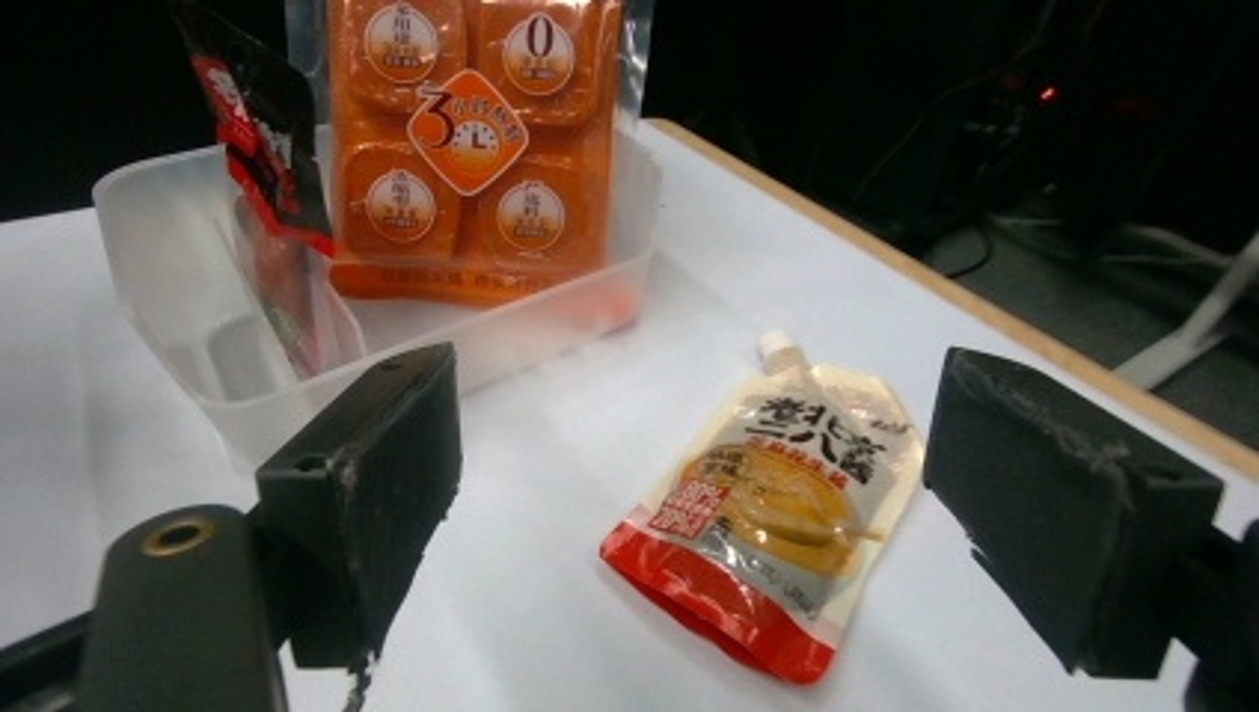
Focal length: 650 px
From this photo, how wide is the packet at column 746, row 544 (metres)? 0.088m
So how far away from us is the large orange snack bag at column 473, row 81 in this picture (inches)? It's roughly 12.7in from the lens.
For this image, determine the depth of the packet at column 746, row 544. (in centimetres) Depth: 24.4cm.
